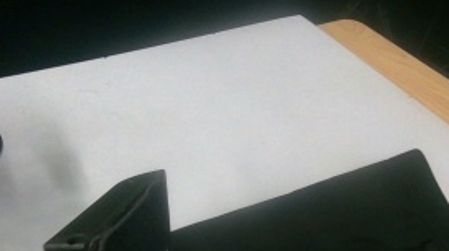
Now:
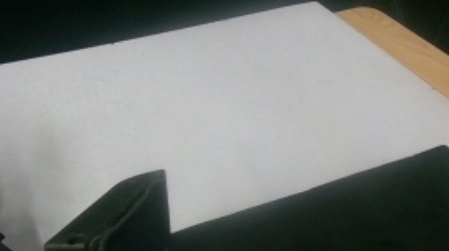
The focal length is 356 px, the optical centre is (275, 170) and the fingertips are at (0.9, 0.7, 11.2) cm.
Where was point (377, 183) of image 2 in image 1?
[359, 184]
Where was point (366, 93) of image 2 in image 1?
[347, 101]
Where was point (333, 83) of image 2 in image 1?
[316, 93]
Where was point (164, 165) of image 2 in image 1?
[161, 167]
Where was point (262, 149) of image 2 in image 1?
[251, 153]
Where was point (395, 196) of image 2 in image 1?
[373, 196]
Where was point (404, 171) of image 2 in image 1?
[381, 173]
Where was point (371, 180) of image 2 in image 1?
[353, 181]
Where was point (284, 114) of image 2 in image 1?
[270, 122]
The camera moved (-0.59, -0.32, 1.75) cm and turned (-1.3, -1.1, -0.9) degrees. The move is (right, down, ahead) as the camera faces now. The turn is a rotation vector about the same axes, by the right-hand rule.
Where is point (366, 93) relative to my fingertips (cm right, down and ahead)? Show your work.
Same point in image 1: (347, 101)
Lens distortion: small, but the point shifts too little to triangulate reliably
Estimated depth ≈ 32.4 cm
Right of the camera = (x − centre x) × depth ÷ focal length = (366 − 275) × 32.4 ÷ 356 = 8.3 cm
Down from the camera = (y − centre y) × depth ÷ focal length = (93 − 170) × 32.4 ÷ 356 = -7.0 cm
From the fingertips = (right, down, depth) − fingertips = (8.3, -7.0, 32.4) − (0.9, 0.7, 11.2) = (7.4, -7.7, 21.2) cm
Between the fingers? no
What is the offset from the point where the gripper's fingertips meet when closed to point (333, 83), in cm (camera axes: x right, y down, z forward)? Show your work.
Same point in image 1: (316, 93)
Lens distortion: small
With the camera's turn undone = (316, 93) rotated by (1.3, 1.1, 0.9) degrees = (324, 85)
Shift in x = 324 − 333 = -9 px, too small to triangulate
Estimated depth ≈ 33.0 cm
Right of the camera = (x − centre x) × depth ÷ focal length = (333 − 275) × 33.0 ÷ 356 = 5.4 cm
Down from the camera = (y − centre y) × depth ÷ focal length = (83 − 170) × 33.0 ÷ 356 = -8.1 cm
From the fingertips = (right, down, depth) − fingertips = (5.4, -8.1, 33.0) − (0.9, 0.7, 11.2) = (4.5, -8.8, 21.8) cm
Between the fingers? no
